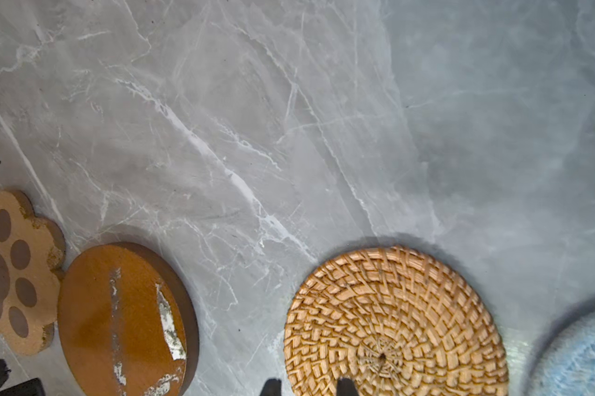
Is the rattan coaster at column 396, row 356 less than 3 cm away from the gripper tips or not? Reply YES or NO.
NO

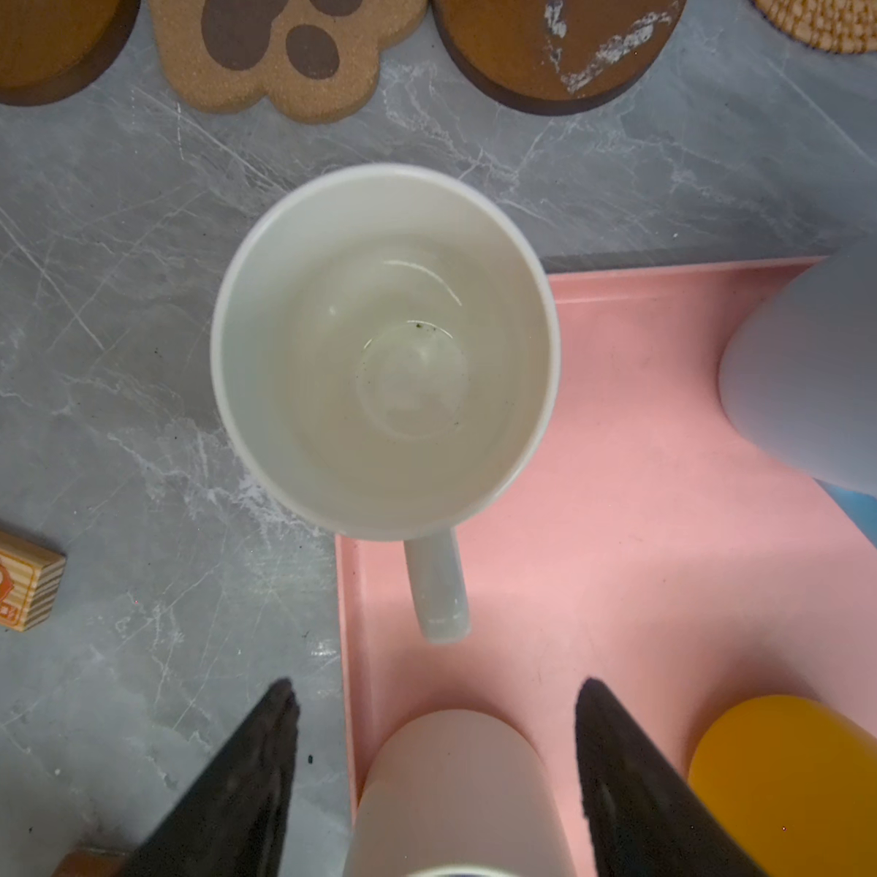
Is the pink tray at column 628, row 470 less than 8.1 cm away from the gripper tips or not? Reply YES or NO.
NO

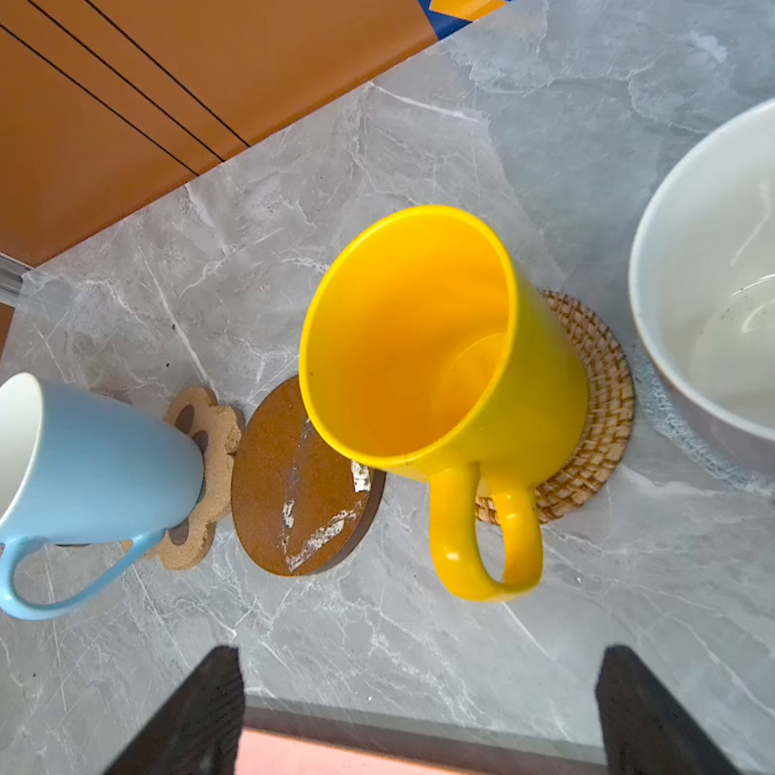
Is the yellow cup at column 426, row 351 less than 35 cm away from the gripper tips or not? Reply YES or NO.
YES

